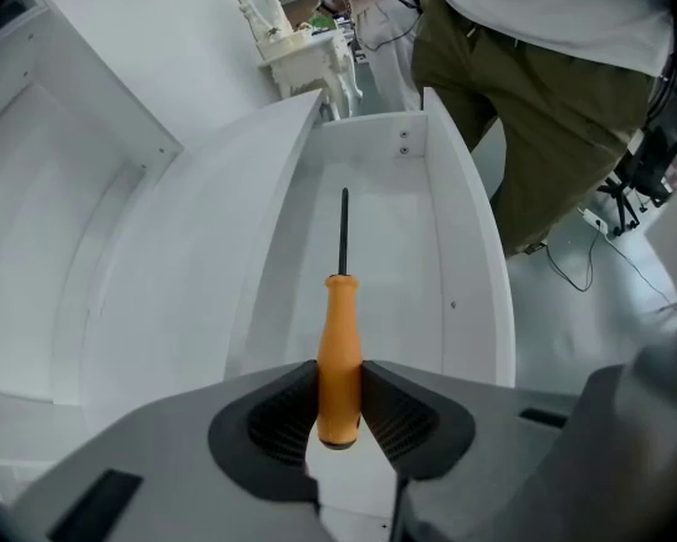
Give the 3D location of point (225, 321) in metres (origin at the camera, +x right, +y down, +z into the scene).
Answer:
(-0.076, 0.034, 0.112)

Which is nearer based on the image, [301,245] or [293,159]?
[293,159]

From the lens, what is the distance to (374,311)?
212 mm

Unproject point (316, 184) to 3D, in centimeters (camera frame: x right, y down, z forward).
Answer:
(-3.9, -15.3, 31.3)

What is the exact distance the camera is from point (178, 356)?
111mm

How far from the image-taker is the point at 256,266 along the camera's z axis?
0.130 m

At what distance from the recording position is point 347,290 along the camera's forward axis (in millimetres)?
115

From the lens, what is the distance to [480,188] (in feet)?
0.404

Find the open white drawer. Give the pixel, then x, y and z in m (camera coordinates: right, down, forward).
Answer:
[462,269], at (0.107, -0.002, 0.146)

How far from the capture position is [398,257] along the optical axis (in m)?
0.228

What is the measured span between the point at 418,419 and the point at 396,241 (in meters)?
0.206

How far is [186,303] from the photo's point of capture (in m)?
0.128

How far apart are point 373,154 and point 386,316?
26.9cm

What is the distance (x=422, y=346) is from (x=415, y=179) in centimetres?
23.9

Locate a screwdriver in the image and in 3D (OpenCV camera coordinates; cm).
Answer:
[338, 353], at (0.0, 4.8, 10.3)

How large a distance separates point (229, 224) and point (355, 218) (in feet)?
0.566

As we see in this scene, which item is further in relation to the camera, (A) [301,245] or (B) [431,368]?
(A) [301,245]

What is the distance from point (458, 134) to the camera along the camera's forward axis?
0.151m

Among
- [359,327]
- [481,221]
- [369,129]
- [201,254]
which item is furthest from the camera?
[369,129]
